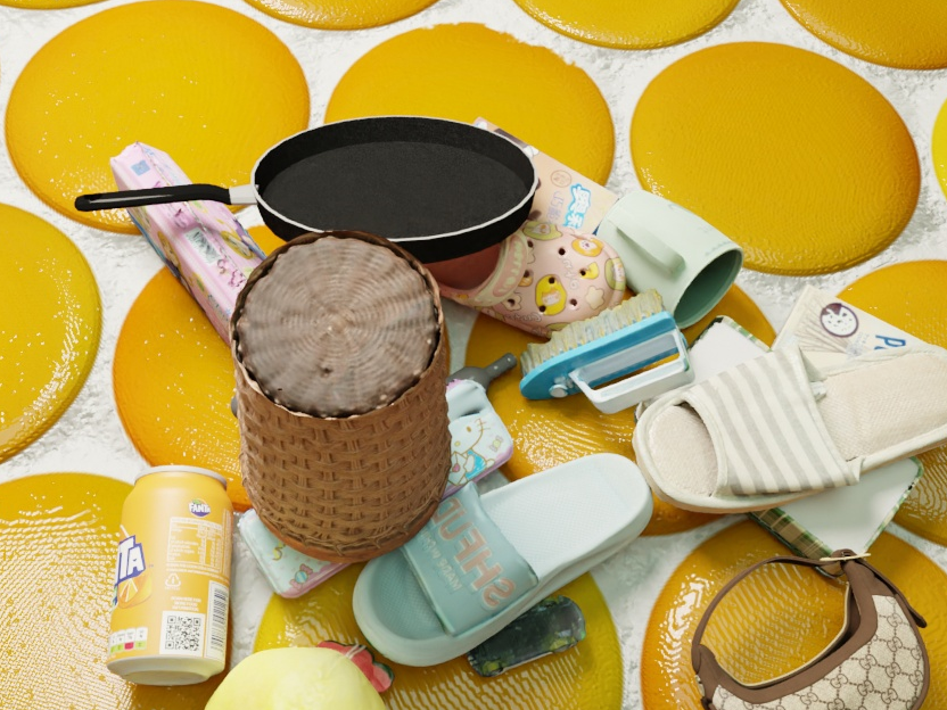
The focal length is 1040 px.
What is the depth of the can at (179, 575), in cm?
74.1
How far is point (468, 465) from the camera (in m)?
0.77
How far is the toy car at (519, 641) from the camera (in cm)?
76.1
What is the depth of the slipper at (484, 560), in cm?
75.8
